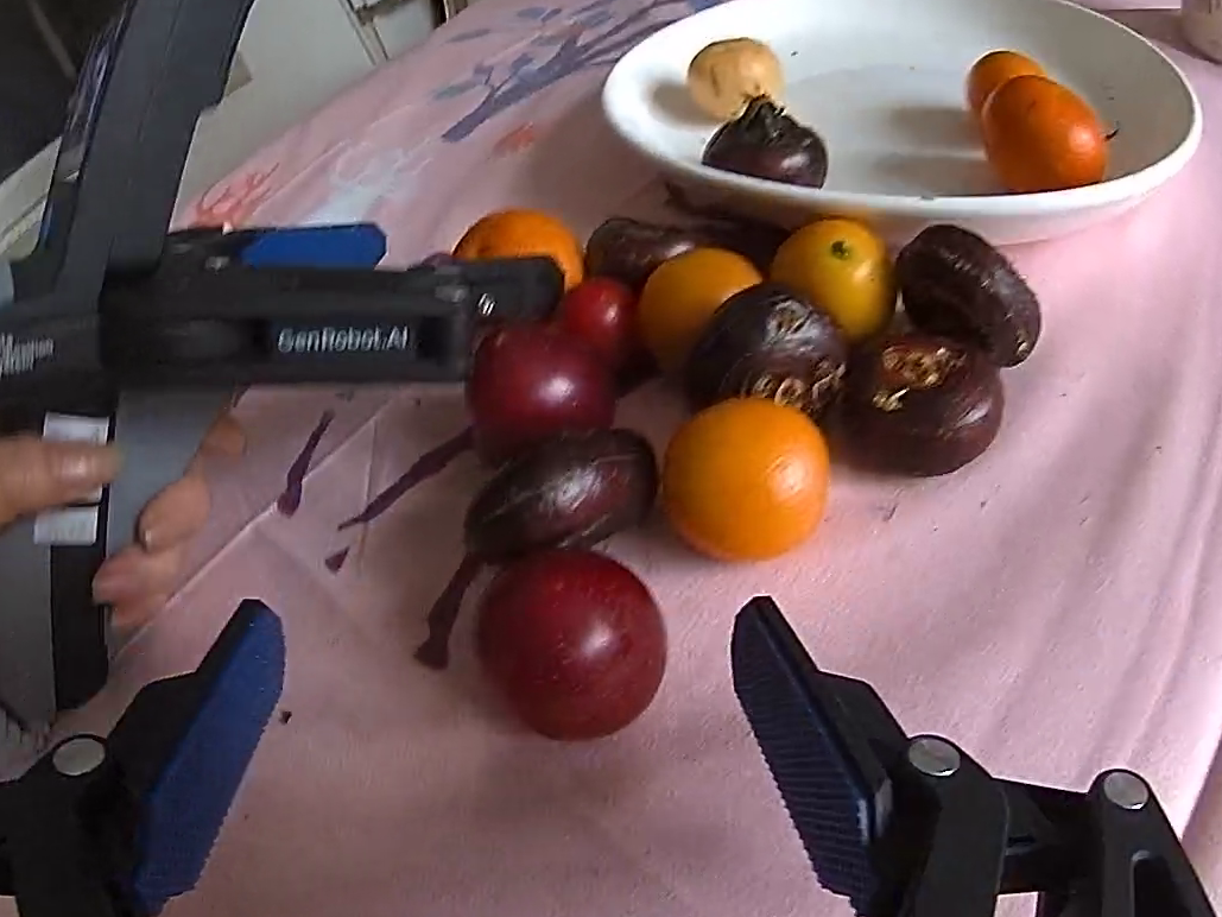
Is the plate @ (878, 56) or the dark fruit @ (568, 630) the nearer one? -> dark fruit
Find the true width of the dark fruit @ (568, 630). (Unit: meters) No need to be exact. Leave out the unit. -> 0.04
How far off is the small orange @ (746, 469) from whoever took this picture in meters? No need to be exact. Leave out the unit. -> 0.14
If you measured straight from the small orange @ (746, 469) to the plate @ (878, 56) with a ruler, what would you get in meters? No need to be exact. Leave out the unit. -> 0.28
